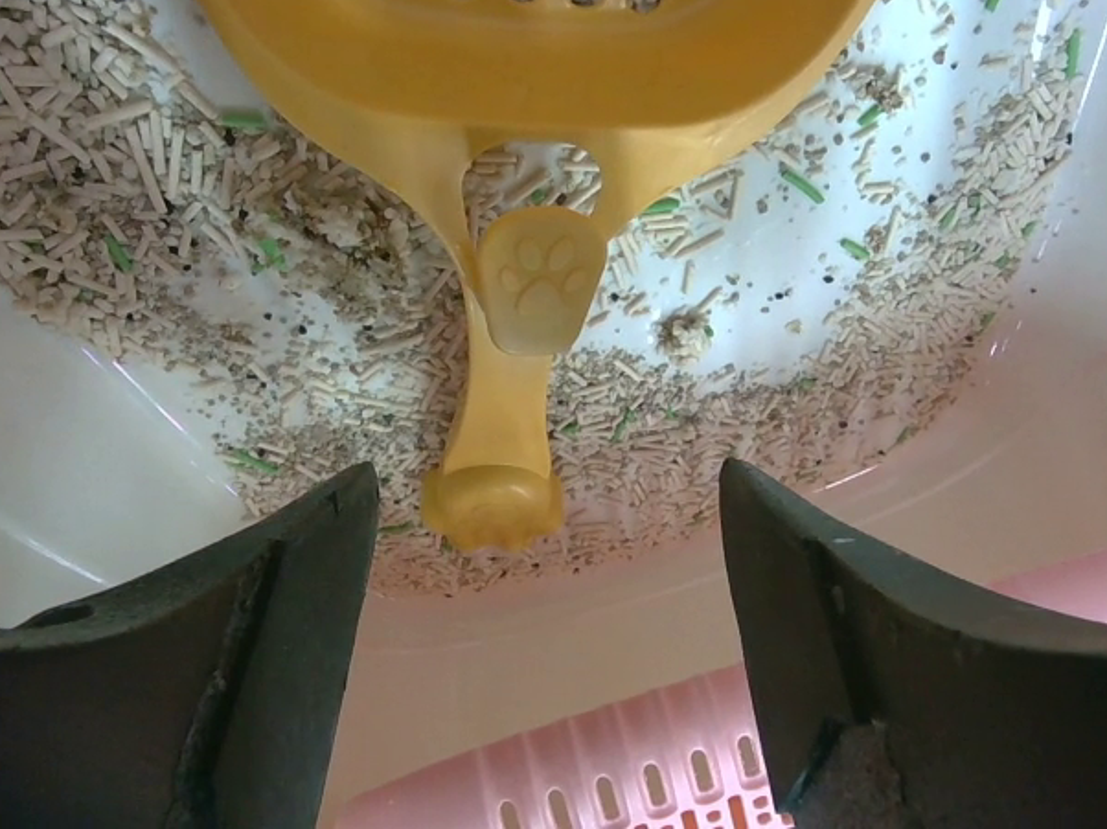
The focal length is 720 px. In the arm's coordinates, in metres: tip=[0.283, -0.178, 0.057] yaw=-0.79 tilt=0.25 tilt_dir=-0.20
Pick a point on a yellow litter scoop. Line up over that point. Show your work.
Yellow litter scoop: pixel (412, 79)
Spot straight below the gripper: (525, 406)
Offset right in the image ≈ -0.016 m
Offset up in the image ≈ 0.075 m
Image right, in the arm's axes = (cos(yaw), sin(yaw)) = (cos(-0.79), sin(-0.79)) = (0.704, -0.710)
Image up, in the arm's axes = (-sin(yaw), cos(yaw)) = (0.710, 0.704)
Move = offset right × image right + offset up × image up = -0.016 × (0.704, -0.710) + 0.075 × (0.710, 0.704) = (0.042, 0.064) m
Target = tip + move = (0.283, -0.178) + (0.042, 0.064) = (0.325, -0.114) m
Length of the move = √(0.042² + 0.064²) = 0.077 m
Lined up already (within 0.02 m)? 0.077 ≥ 0.02, so no
